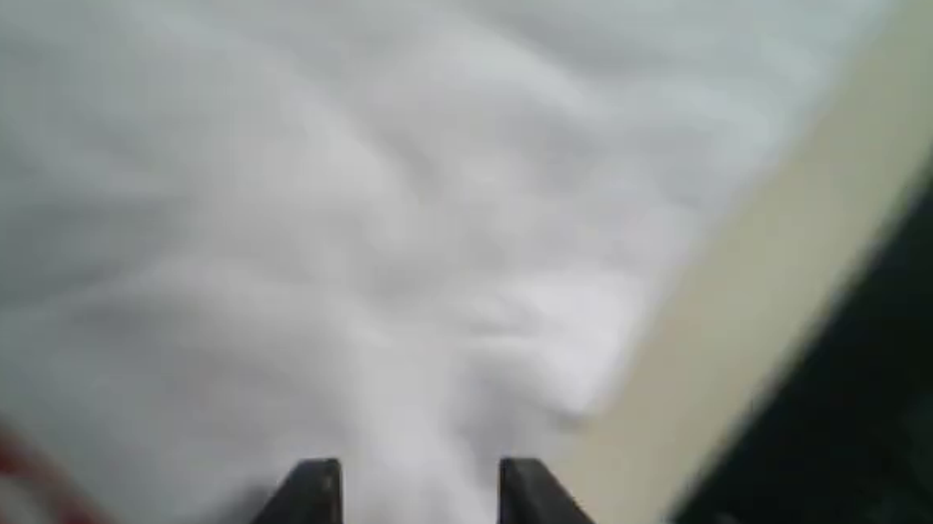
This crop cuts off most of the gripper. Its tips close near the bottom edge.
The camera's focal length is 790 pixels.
The straight-line distance between the gripper tips and the beige strip seen at [756, 312] is 124 millimeters.
